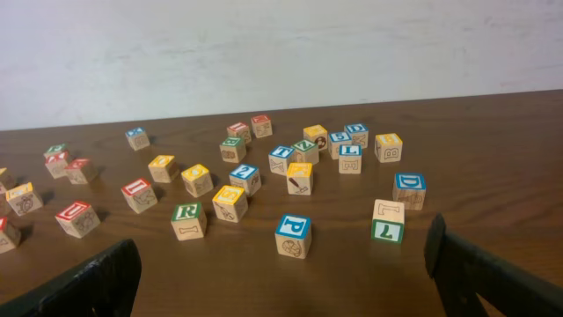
### Left or right: which direction should I push the red-lettered cube at [76, 218] to close its gap with the photo's centre line?
(A) right
(B) left
A

### If a sideways scanning beam hits the green-faced cube at [188, 217] after the red-lettered cube at [76, 218], is it travelling toward the left or right?
(A) left
(B) right
B

### Where, right or left, would the green-faced cube at [188, 217] be in a top-bottom flipped copy of the picture?
(A) right
(B) left
B

